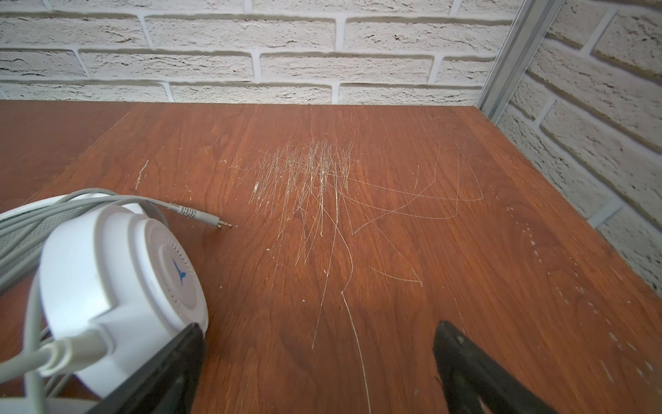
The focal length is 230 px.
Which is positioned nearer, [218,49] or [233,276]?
[233,276]

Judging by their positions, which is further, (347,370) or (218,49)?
(218,49)

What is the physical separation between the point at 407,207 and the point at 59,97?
0.650 m

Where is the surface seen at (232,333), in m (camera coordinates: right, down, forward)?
(-0.061, 0.089, 0.167)

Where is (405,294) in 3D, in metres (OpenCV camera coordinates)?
(0.071, 0.070, 0.187)

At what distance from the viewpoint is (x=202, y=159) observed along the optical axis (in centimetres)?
30.3

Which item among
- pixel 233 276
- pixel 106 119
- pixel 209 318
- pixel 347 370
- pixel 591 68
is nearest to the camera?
pixel 347 370

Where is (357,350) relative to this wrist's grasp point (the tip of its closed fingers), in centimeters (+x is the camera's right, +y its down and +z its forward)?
(2.9, 4.6, 6.7)

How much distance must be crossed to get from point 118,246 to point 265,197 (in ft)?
0.532

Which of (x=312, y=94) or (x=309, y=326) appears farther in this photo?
(x=312, y=94)

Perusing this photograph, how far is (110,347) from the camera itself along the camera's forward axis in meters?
0.084

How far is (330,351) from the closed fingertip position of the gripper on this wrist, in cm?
8.1

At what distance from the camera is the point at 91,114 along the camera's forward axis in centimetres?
38.2

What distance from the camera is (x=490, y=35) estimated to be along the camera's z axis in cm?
37.5

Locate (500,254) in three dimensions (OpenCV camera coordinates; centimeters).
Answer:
(16.7, 4.5, 21.2)

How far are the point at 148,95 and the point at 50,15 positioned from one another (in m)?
0.153

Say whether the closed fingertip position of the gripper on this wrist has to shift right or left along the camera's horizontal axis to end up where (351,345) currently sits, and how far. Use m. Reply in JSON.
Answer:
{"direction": "right", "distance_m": 0.025}

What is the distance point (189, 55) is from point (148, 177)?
24.2 cm

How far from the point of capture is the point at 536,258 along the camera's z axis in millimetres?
209

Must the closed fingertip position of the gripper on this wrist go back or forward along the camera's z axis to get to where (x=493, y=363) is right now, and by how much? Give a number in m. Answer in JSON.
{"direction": "back", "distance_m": 0.024}

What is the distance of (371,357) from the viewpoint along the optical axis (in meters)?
0.158

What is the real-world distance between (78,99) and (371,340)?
2.086 ft

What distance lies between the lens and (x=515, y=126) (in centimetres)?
39.3

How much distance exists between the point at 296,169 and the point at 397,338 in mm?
198

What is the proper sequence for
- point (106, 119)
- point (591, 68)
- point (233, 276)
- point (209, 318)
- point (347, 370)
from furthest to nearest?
point (106, 119) → point (591, 68) → point (233, 276) → point (209, 318) → point (347, 370)

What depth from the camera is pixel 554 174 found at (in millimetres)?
327

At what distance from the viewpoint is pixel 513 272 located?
0.201 metres
